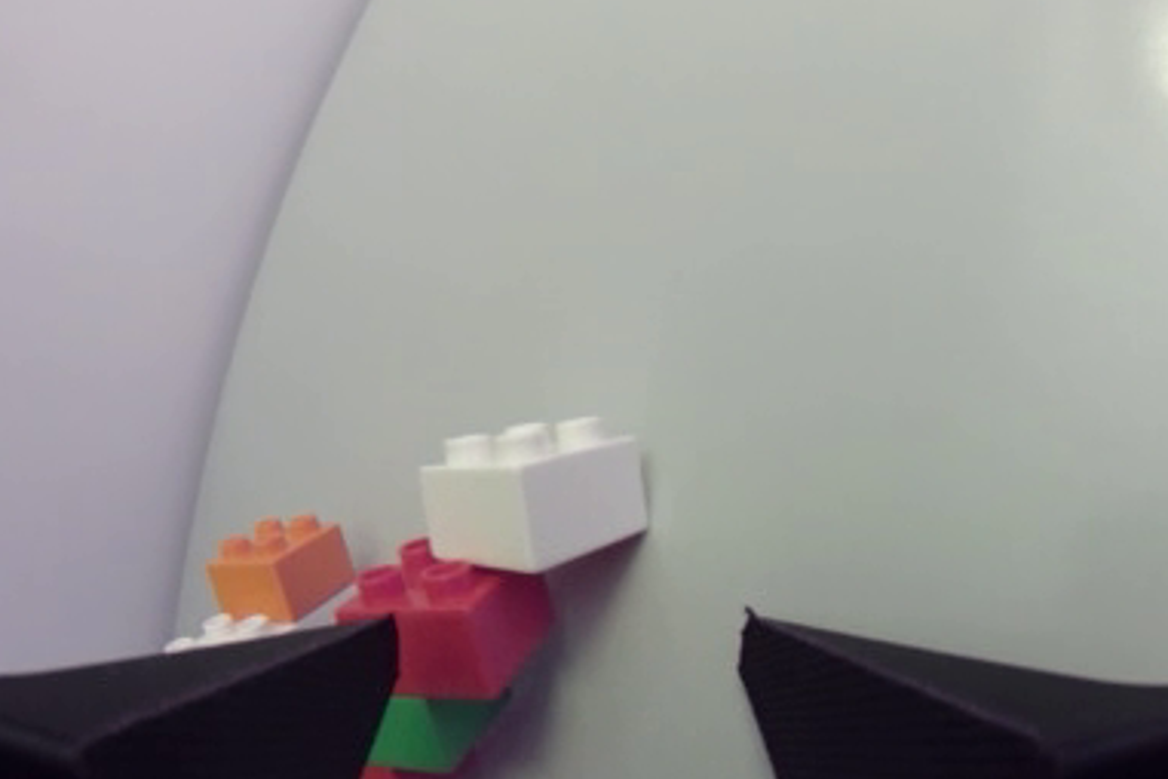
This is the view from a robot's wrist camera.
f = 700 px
If this photo were flipped upside down, would the white brick at (531, 501) appear below the duplo?
Answer:
yes
If the true camera distance of the white brick at (531, 501) were mistakenly recorded as the distance of the orange brick at (280, 565), would the recorded value for the orange brick at (280, 565) be too low or too high?
Answer:
too low
If a person looks straight into the lens, is the white brick at (531, 501) on their left side relative to the orange brick at (280, 565)?
Answer:
yes
Does a band rising from the image's bottom edge touch the duplo before it touches the white brick at (531, 501)?
Answer:
yes
Which edge of the image, left or right, should be trimmed inward to remove the white brick at (531, 501) while keeping the orange brick at (280, 565)?
Answer:
right
